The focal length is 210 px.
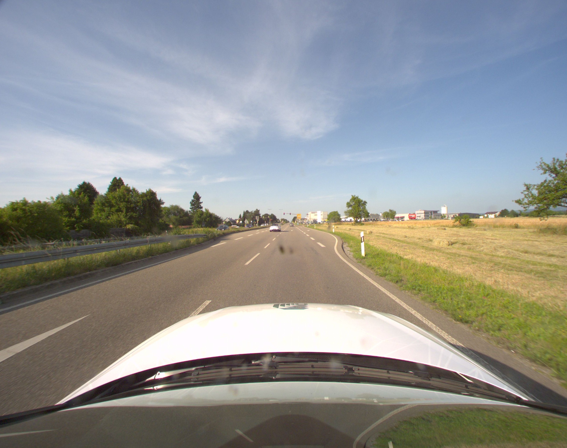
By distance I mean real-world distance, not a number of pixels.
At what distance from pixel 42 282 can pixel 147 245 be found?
193 inches

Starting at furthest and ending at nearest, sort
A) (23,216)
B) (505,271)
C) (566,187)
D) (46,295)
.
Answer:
(23,216) → (566,187) → (505,271) → (46,295)

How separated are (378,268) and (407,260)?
8.49 ft

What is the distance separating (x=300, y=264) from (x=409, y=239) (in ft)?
48.2

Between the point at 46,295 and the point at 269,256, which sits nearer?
the point at 46,295

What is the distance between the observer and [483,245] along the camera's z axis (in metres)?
11.5

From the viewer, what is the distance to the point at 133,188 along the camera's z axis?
41499mm

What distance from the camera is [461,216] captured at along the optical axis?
31751 millimetres

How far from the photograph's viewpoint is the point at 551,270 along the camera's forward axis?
23.4 feet

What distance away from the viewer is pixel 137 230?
35925 millimetres

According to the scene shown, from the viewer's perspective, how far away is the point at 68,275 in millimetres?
5598

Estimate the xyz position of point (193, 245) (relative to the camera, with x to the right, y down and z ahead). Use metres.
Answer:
(-5.82, 1.43, 13.21)

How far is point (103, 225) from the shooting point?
29.9m

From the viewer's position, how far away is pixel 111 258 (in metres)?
7.14

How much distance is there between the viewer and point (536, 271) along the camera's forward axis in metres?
7.15

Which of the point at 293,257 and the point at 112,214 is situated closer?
the point at 293,257

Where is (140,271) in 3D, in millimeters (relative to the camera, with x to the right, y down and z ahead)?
(-4722, 1554, 6805)

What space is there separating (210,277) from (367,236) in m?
21.4

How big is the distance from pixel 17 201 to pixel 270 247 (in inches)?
1065

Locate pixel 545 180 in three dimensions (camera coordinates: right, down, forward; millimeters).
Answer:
(20819, -3332, 17095)

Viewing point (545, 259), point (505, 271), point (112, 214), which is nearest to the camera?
point (505, 271)

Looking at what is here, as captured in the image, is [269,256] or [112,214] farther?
[112,214]

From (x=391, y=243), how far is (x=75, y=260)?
1742 cm
